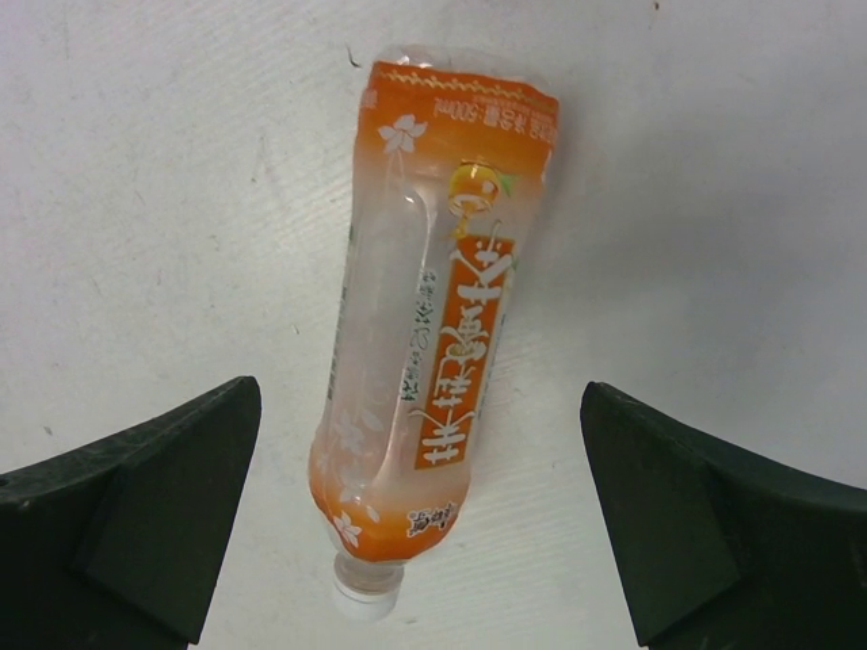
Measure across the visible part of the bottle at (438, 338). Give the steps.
Real size ≈ 5.2 cm
Edge pixels: (338, 324), (495, 346)
Apparent size = √((495 - 338)² + (346 - 324)²) = 159 px
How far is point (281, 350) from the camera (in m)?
0.25
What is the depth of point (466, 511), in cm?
25.2
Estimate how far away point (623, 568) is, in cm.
11.8
